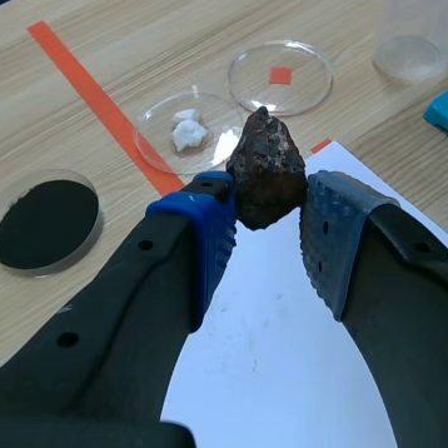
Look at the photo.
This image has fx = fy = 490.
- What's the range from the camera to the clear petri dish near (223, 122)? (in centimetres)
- Roughly 41.2 cm
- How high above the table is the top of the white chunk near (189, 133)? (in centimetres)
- Roughly 1.6 cm
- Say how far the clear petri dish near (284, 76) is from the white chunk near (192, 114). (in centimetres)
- Roughly 9.4 cm
